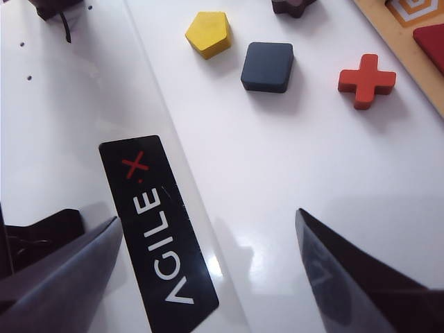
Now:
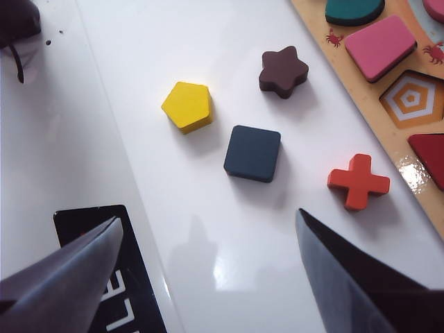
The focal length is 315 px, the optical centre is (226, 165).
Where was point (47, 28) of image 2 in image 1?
out of view
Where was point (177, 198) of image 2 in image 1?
[202, 115]
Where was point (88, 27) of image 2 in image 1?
out of view
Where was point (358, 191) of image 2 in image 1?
[365, 86]
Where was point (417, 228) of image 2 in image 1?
[424, 118]
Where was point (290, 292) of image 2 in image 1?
[305, 187]
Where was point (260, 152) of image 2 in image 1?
[273, 62]
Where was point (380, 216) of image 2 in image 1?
[389, 112]
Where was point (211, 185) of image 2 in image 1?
[232, 101]
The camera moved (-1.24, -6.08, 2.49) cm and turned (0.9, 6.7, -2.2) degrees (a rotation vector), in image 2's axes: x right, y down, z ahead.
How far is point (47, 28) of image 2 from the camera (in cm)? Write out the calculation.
In image 1: out of view, so can't triangulate
Depth ~ 27.6 cm
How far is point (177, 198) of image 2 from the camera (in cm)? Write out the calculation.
In image 1: (202, 115)
Lens distortion: small
Corrected for the turn = (202, 115) rotated by (-0.9, -6.7, 2.2) degrees = (166, 118)
Disparity in y = 118 - 198 = -80 px
Pixels from centre = 118 - 165 = -47 px
Depth = (focal length * move down - pixels from centre * move ahead) / disparity = (315 * (-6.08) - (-47) * 2.49) / (-80) = (-1915.2 - (-117.03)) / (-80) = -1798.17 / (-80) = 22.5 cm
